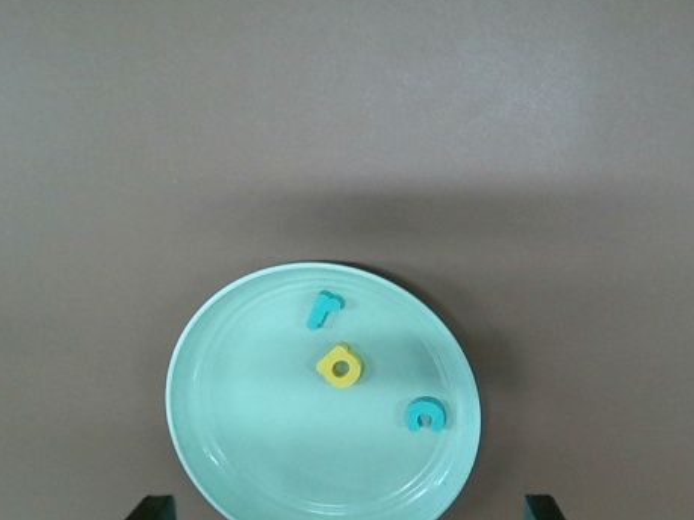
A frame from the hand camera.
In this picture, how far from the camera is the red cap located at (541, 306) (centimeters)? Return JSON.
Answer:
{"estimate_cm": null}
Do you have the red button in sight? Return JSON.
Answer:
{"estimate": false}
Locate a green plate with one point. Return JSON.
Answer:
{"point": [226, 461]}
